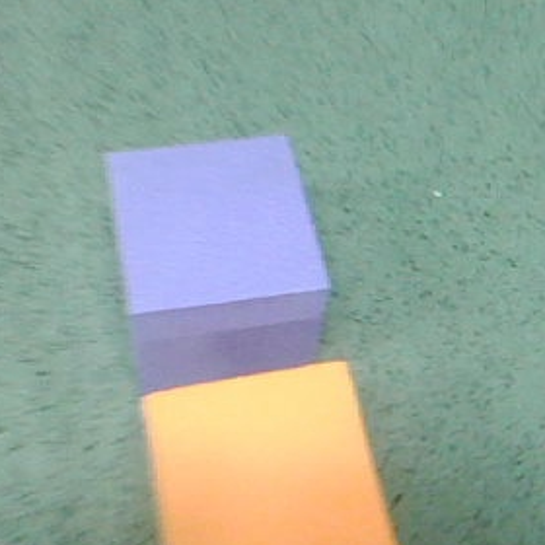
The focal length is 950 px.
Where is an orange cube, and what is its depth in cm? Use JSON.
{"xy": [279, 544], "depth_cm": 24.2}
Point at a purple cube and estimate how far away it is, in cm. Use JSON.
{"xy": [222, 261], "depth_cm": 28.7}
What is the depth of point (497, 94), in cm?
41.1
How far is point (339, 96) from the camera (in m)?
0.407
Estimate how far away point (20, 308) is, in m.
0.343
